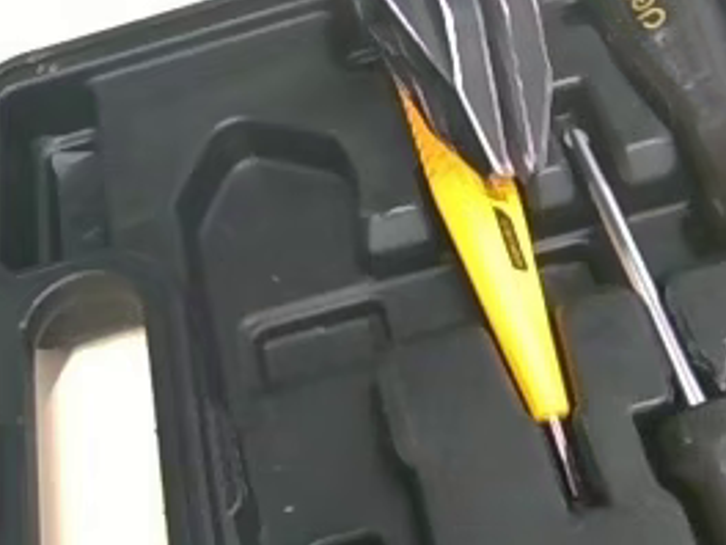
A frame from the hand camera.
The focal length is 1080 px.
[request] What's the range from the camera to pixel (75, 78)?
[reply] 264 mm
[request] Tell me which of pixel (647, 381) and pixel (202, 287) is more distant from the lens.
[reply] pixel (202, 287)
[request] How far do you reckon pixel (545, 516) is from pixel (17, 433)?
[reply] 99 mm
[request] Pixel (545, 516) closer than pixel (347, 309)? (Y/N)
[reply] Y
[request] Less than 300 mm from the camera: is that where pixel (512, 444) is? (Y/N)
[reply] Y
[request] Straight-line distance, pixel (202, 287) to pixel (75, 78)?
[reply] 73 mm
